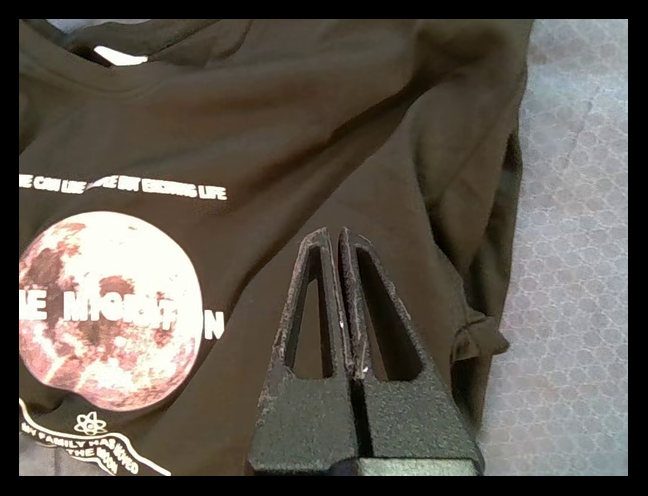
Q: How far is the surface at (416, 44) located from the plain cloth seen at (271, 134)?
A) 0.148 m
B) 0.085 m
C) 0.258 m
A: B)
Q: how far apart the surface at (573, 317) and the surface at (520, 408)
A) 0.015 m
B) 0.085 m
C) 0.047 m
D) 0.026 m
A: C)
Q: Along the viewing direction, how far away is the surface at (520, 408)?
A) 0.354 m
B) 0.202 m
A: B)
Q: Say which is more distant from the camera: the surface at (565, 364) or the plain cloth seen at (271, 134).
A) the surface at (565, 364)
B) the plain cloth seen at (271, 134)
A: B)
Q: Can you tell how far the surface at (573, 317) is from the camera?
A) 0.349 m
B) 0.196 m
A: B)
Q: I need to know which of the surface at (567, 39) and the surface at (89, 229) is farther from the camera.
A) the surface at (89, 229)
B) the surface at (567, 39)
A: A)
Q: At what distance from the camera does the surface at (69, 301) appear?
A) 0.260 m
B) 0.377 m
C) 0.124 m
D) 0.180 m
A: A)
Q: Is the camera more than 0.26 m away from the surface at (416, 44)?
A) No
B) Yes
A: A)
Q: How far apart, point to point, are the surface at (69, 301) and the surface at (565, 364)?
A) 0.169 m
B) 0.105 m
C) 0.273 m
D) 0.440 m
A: C)
